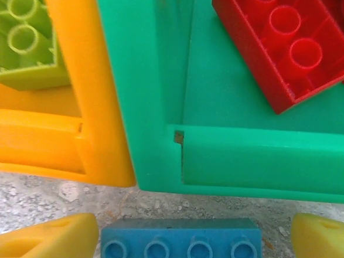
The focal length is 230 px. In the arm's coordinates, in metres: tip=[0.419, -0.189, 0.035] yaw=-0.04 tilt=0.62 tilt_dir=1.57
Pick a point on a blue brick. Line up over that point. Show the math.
Blue brick: at (180, 251)
Going straight down, the gripper lands at: (193, 226)
Offset right in the picture ≈ -0.005 m
Offset up in the picture ≈ -0.009 m
Picture right, in the arm's axes = (cos(yaw), sin(yaw)) = (cos(-0.04), sin(-0.04)) = (0.999, -0.040)
Picture up, in the arm's axes = (-sin(yaw), cos(yaw)) = (0.040, 0.999)
Move = offset right × picture right + offset up × picture up = -0.005 × (0.999, -0.040) + (-0.009) × (0.040, 0.999) = (-0.005, -0.009) m
Target = tip + move = (0.419, -0.189) + (-0.005, -0.009) = (0.414, -0.198) m
Distance to move = √((-0.005)² + (-0.009)²) = 0.010 m
Already lined up (within 0.02 m)? 0.010 < 0.02, so yes
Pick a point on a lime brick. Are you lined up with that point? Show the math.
Lime brick: at (26, 48)
Going straight down, the gripper lands at: (193, 226)
Offset right in the picture ≈ -0.075 m
Offset up in the picture ≈ 0.075 m
Picture right, in the arm's axes = (cos(yaw), sin(yaw)) = (cos(-0.04), sin(-0.04)) = (0.999, -0.040)
Picture up, in the arm's axes = (-sin(yaw), cos(yaw)) = (0.040, 0.999)
Move = offset right × picture right + offset up × picture up = -0.075 × (0.999, -0.040) + 0.075 × (0.040, 0.999) = (-0.072, 0.078) m
Target = tip + move = (0.419, -0.189) + (-0.072, 0.078) = (0.347, -0.111) m
Distance to move = √((-0.072)² + 0.078²) = 0.106 m
Lined up (within 0.02 m)? 0.106 ≥ 0.02, so no
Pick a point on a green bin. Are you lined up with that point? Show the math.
Green bin: at (246, 157)
Going straight down, the gripper lands at: (193, 226)
Offset right in the picture ≈ 0.016 m
Offset up in the picture ≈ 0.025 m
Picture right, in the arm's axes = (cos(yaw), sin(yaw)) = (cos(-0.04), sin(-0.04)) = (0.999, -0.040)
Picture up, in the arm's axes = (-sin(yaw), cos(yaw)) = (0.040, 0.999)
Move = offset right × picture right + offset up × picture up = 0.016 × (0.999, -0.040) + 0.025 × (0.040, 0.999) = (0.017, 0.024) m
Target = tip + move = (0.419, -0.189) + (0.017, 0.024) = (0.436, -0.165) m
Distance to move = √(0.017² + 0.024²) = 0.029 m
Lined up (within 0.02 m)? 0.029 ≥ 0.02, so no
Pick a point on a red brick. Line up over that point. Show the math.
Red brick: at (290, 52)
Going straight down, the gripper lands at: (193, 226)
Offset right in the picture ≈ 0.037 m
Offset up in the picture ≈ 0.067 m
Picture right, in the arm's axes = (cos(yaw), sin(yaw)) = (cos(-0.04), sin(-0.04)) = (0.999, -0.040)
Picture up, in the arm's axes = (-sin(yaw), cos(yaw)) = (0.040, 0.999)
Move = offset right × picture right + offset up × picture up = 0.037 × (0.999, -0.040) + 0.067 × (0.040, 0.999) = (0.040, 0.065) m
Target = tip + move = (0.419, -0.189) + (0.040, 0.065) = (0.459, -0.124) m
Distance to move = √(0.040² + 0.065²) = 0.076 m
Already lined up (within 0.02 m)? 0.076 ≥ 0.02, so no
